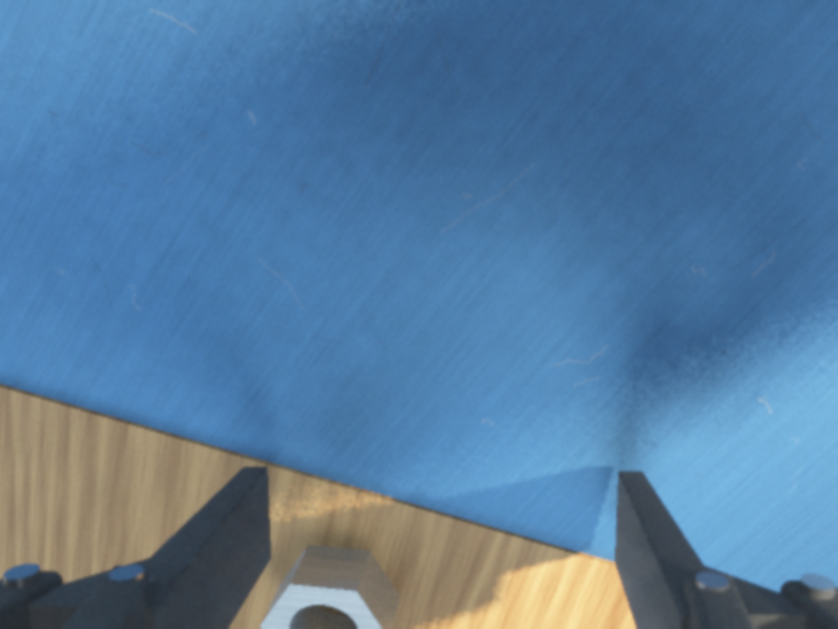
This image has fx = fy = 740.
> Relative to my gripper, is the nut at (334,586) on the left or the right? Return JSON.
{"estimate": "left"}
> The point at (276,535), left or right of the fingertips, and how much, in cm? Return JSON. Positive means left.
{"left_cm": 4.1}
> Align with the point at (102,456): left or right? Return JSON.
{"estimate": "left"}
